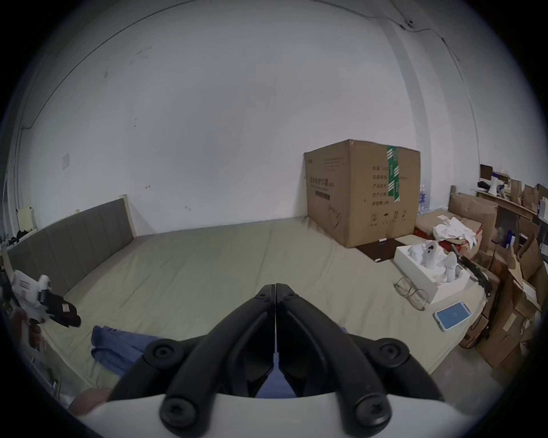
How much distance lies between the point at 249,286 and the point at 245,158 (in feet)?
2.940

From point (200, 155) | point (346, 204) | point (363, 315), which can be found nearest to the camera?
point (363, 315)

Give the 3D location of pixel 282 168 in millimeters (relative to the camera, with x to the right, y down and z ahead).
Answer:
(65, -377, 1162)

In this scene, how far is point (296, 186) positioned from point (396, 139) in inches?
47.75

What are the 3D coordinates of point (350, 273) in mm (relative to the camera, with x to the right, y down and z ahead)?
(280, 197, 527)

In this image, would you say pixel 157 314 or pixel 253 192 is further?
pixel 253 192

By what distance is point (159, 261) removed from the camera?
0.685 meters

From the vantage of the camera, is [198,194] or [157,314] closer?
[157,314]

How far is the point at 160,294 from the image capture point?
0.449m

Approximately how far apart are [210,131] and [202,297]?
3.502 ft

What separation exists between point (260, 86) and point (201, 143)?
24.50 inches

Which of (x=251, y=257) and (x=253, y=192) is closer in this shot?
(x=251, y=257)

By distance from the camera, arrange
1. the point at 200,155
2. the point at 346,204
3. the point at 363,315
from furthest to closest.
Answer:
the point at 200,155 > the point at 346,204 > the point at 363,315

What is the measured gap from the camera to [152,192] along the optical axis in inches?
41.24

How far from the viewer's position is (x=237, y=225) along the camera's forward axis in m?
1.155

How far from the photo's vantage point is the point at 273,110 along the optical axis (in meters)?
1.024

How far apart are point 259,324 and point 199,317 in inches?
17.01

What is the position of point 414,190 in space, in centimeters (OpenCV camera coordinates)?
(78.9, -16.4, 67.5)

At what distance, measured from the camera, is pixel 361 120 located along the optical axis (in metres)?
1.115

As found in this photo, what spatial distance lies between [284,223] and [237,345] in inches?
42.38

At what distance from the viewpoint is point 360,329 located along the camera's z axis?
0.299 meters

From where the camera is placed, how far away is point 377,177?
63.2cm

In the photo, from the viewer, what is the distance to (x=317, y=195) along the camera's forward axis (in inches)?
40.63
